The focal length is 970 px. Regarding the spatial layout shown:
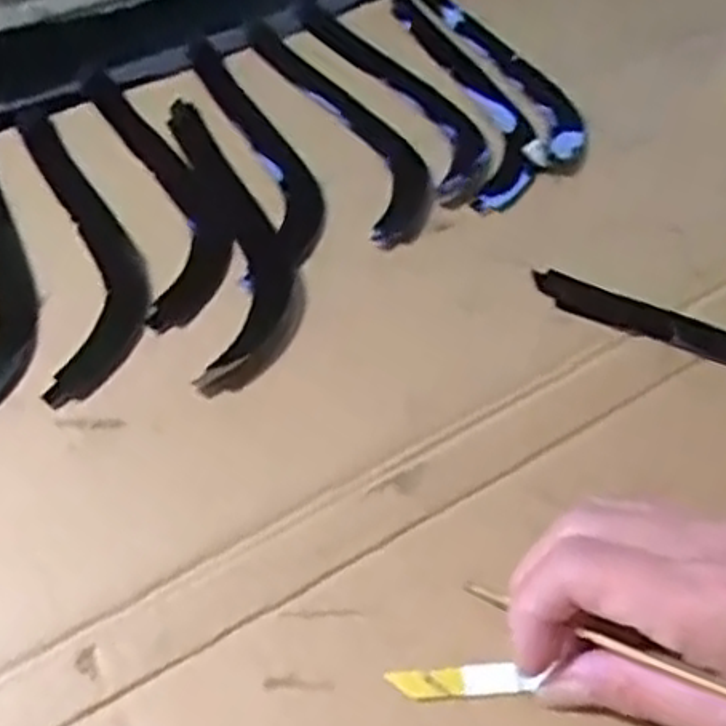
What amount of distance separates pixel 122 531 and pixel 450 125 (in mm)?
286

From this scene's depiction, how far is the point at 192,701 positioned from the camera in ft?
1.004

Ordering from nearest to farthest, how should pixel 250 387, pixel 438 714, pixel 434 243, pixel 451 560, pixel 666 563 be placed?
pixel 666 563 → pixel 438 714 → pixel 451 560 → pixel 250 387 → pixel 434 243

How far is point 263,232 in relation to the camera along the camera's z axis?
45.7 centimetres

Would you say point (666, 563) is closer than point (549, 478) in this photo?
Yes

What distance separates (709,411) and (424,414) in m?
0.120

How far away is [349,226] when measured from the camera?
0.462 m

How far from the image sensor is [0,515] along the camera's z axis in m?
0.352

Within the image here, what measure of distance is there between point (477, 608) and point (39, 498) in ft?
0.538

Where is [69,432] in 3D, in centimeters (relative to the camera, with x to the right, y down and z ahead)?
(-11.3, 2.7, 37.7)

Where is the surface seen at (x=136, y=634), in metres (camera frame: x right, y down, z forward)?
(-0.075, 0.089, 0.318)

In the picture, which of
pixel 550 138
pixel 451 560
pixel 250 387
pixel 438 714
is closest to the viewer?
pixel 438 714

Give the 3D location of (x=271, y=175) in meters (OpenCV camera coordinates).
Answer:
(-0.046, -0.094, 0.492)

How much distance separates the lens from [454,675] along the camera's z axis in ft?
1.012

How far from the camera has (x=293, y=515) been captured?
0.352 metres

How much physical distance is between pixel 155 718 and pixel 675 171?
352 mm

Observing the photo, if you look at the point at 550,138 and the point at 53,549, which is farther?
the point at 550,138

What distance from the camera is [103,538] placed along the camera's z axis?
345 millimetres

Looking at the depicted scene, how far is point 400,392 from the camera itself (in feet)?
1.285

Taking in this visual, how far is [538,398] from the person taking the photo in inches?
15.28

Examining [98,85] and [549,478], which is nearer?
[549,478]

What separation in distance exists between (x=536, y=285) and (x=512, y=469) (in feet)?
0.337

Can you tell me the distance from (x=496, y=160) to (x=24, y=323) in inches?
9.57
